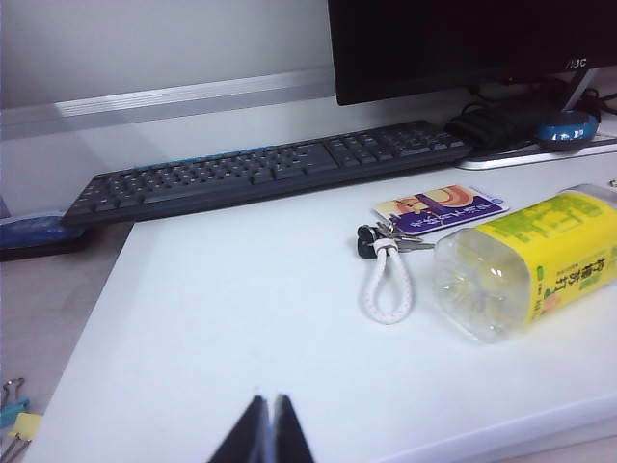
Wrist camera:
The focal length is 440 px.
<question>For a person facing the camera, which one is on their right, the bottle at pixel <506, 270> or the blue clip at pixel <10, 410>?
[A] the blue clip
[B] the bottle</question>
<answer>[A] the blue clip</answer>
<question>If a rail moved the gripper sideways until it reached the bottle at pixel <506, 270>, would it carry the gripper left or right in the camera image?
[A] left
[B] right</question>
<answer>[B] right</answer>
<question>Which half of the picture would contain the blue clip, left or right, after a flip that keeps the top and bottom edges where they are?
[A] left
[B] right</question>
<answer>[B] right</answer>
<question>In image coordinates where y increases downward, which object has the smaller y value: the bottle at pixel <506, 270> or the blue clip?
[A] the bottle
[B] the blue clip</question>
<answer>[A] the bottle</answer>
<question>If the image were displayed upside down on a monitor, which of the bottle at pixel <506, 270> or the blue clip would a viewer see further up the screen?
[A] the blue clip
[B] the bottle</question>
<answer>[A] the blue clip</answer>
